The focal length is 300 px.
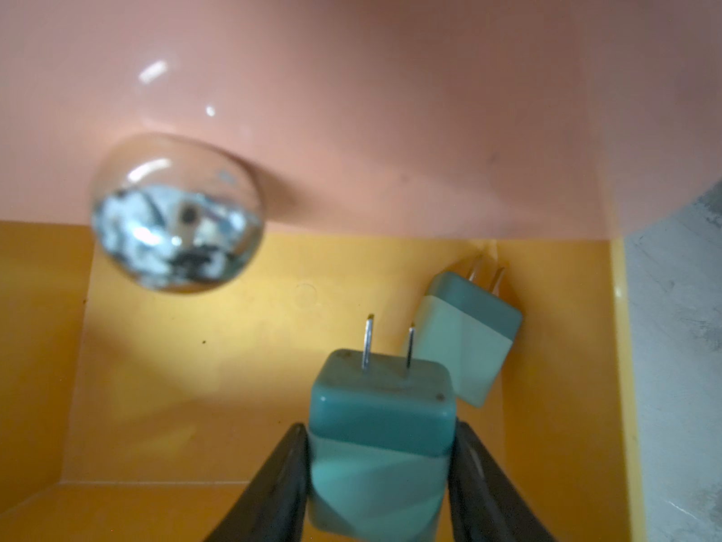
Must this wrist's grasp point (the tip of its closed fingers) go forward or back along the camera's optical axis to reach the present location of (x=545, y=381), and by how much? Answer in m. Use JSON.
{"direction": "forward", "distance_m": 0.028}

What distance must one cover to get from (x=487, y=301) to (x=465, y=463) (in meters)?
0.073

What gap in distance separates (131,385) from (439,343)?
14.5 cm

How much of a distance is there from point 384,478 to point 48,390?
0.149 m

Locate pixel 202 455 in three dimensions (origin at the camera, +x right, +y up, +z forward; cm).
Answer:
(-7.4, -8.1, 14.8)

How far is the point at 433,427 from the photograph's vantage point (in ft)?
0.254

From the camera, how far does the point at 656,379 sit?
0.259m

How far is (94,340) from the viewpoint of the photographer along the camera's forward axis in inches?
6.00

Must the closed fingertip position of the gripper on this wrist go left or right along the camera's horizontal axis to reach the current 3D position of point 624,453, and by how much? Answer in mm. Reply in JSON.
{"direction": "right", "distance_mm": 74}

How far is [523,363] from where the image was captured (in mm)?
138

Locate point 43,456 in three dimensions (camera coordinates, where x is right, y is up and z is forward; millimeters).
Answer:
(-133, -73, 137)

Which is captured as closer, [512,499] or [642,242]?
[512,499]

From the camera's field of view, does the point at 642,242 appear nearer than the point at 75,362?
No

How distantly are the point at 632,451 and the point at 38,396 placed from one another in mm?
220

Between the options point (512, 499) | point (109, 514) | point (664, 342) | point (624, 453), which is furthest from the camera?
point (664, 342)

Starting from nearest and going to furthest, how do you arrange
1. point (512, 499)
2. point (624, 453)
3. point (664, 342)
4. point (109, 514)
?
point (512, 499) → point (624, 453) → point (109, 514) → point (664, 342)

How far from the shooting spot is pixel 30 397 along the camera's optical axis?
0.427 ft

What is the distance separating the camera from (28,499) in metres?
0.133

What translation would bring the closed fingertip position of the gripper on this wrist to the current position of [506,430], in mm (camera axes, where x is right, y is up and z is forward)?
(68, -26, 56)

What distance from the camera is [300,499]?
0.084 metres

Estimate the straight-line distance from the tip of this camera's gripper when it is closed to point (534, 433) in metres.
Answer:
0.080

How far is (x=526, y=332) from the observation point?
137mm

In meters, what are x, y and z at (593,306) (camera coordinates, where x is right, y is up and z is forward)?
(0.081, -0.011, 0.100)

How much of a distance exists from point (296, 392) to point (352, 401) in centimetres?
8.2

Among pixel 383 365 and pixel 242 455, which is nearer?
pixel 383 365

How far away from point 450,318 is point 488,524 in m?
0.078

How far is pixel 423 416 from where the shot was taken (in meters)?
0.078
